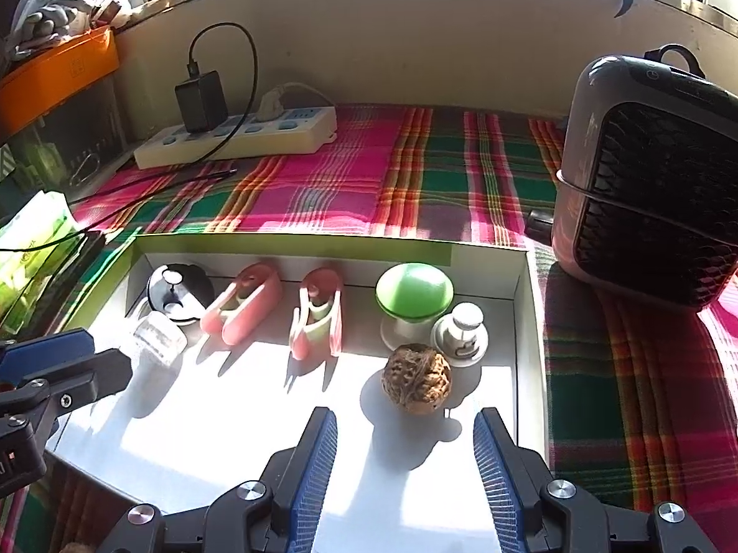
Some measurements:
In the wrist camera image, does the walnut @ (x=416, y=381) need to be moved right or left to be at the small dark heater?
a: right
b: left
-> a
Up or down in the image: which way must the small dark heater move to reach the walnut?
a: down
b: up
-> a
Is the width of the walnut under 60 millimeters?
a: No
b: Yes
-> b
